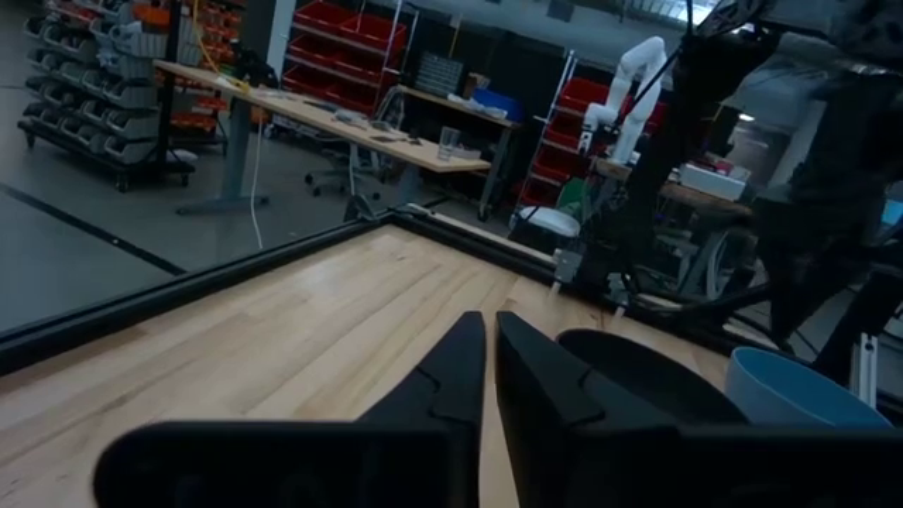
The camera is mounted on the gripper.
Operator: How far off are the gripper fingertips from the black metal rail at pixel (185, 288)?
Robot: 16.0 in.
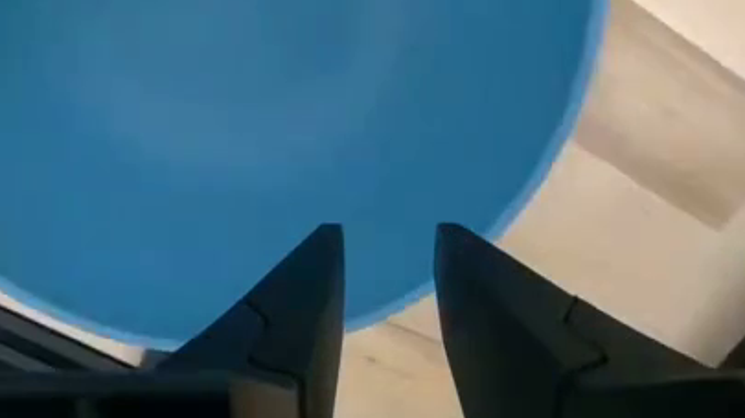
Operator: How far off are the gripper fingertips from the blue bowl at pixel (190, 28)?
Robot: 3.9 in.
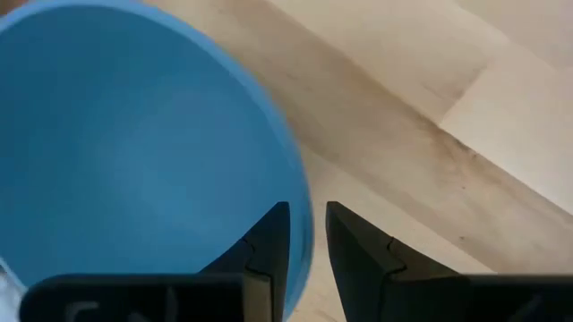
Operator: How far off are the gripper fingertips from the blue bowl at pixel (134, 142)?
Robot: 4.3 in.
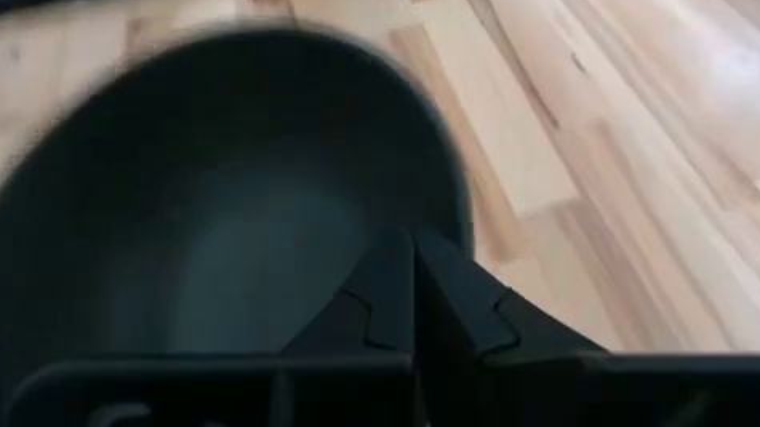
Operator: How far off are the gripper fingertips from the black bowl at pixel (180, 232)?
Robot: 4.3 in.
